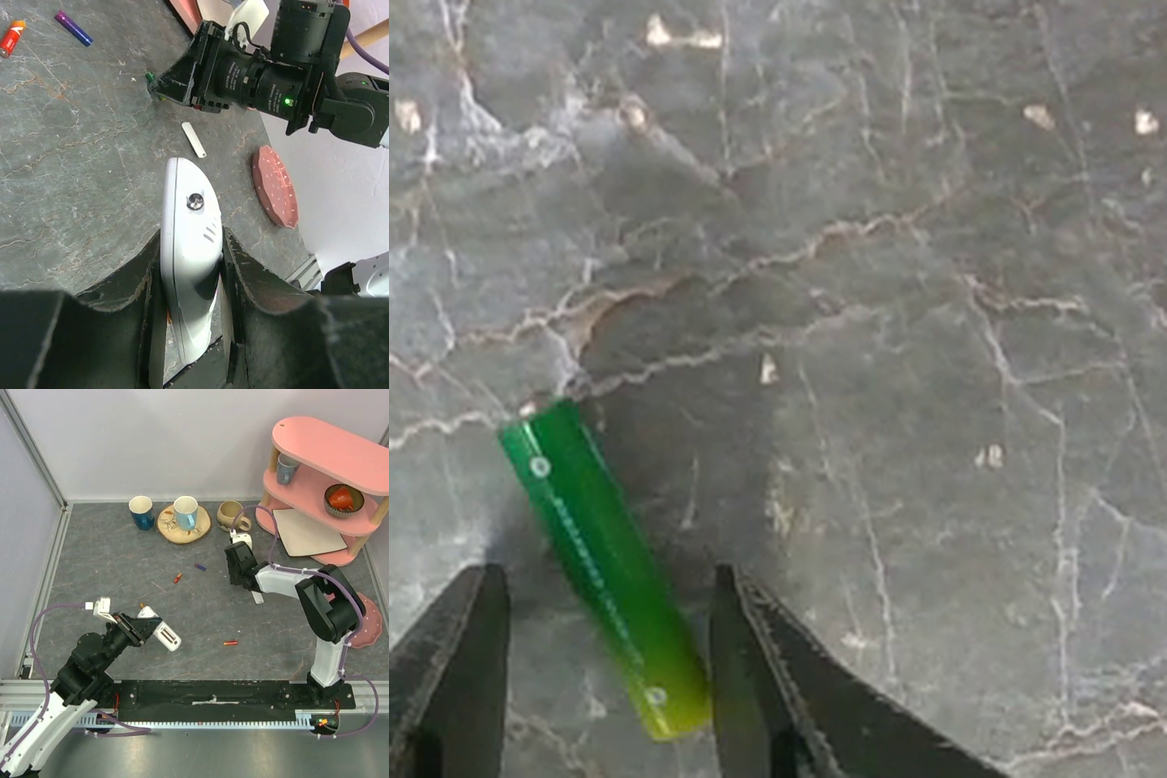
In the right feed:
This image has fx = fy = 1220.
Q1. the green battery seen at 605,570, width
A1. 1.0 centimetres

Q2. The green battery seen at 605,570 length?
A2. 4.5 centimetres

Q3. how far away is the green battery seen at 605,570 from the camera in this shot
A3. 14.7 centimetres

